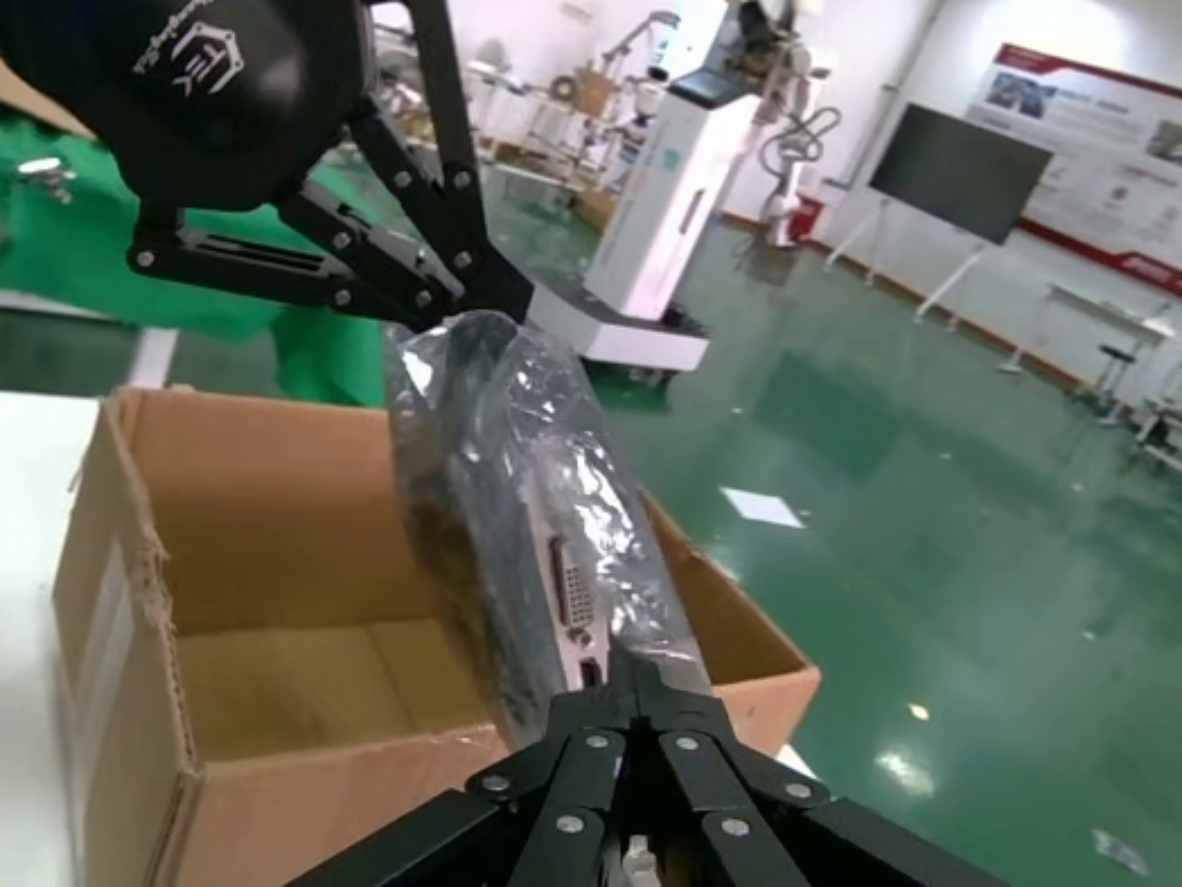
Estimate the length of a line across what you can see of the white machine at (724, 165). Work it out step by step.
Physical span ≈ 131.6 cm
Endpoints: (594, 359), (805, 46)
Span in the image = √((805 - 594)² + (359 - 46)²) = 377 px
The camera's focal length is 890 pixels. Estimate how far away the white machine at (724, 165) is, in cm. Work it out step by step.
Distance = focal length × physical span / span in the image = 890 × 131.6 / 377 = 310.7 cm
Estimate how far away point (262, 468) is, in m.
0.508
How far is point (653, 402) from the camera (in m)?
3.348
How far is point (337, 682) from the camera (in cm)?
54.8
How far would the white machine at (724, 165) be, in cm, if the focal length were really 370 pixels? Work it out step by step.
Distance = focal length × physical span / span in the image = 370 × 131.6 / 377 = 129.2 cm
